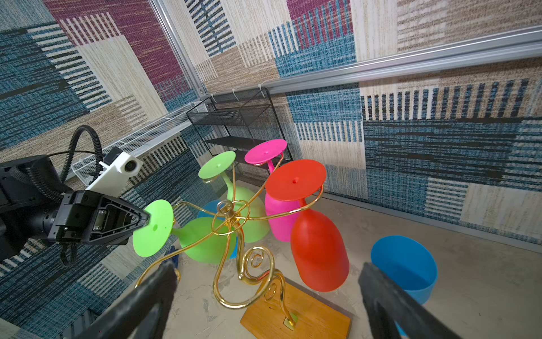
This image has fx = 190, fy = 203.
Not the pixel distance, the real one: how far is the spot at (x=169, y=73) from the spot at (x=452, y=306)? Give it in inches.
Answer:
39.8
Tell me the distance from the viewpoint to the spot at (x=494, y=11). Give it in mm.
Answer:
273
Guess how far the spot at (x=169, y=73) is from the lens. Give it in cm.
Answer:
74.5
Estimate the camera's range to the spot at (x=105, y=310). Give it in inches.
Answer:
27.1
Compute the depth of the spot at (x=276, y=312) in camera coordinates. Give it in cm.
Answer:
42.6
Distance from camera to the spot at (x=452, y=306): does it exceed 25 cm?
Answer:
yes
